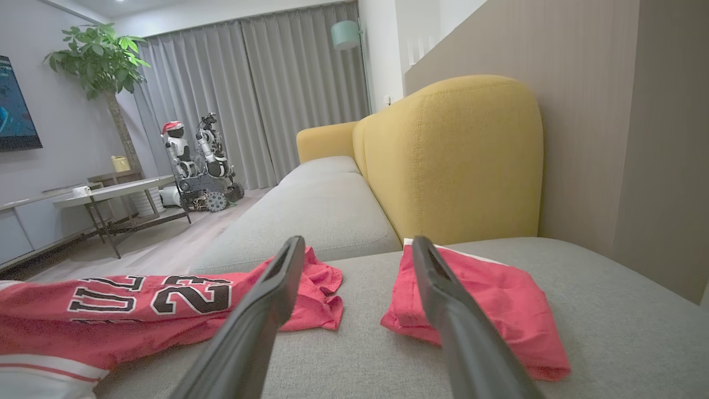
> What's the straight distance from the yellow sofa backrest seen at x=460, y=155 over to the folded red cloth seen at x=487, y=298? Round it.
I get 38 centimeters.
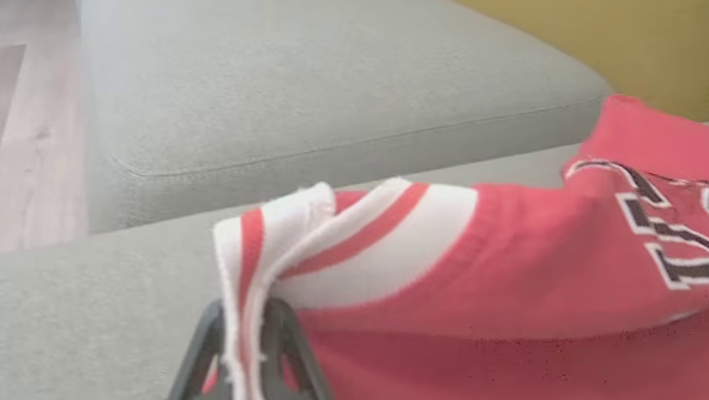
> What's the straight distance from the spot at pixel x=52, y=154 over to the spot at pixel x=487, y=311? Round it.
I get 134 centimeters.
